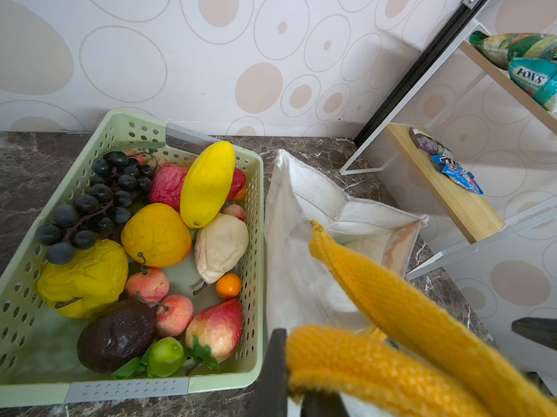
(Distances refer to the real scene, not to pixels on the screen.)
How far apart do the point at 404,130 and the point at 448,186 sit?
15.2 cm

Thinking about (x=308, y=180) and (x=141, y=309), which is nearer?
(x=308, y=180)

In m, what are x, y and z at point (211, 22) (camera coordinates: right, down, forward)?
(-0.097, -0.257, 0.352)

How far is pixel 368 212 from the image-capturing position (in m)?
0.21

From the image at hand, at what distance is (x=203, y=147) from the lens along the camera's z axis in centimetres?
37.7

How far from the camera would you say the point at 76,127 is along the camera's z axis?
0.39 m

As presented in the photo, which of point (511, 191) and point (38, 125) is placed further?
point (511, 191)

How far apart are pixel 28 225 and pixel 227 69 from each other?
342 millimetres

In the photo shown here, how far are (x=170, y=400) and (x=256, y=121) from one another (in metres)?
0.48

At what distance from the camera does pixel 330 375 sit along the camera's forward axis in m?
0.07

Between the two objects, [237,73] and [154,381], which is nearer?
[154,381]

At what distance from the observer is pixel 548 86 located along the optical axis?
1.021 feet

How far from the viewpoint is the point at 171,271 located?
31.4 cm

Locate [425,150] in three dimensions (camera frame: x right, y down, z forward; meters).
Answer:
(0.329, -0.120, 0.497)

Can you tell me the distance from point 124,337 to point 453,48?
580 mm

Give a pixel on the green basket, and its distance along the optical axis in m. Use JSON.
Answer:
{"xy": [126, 387], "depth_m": 0.186}

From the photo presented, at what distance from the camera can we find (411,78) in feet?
2.03

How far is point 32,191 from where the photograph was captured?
1.012 ft
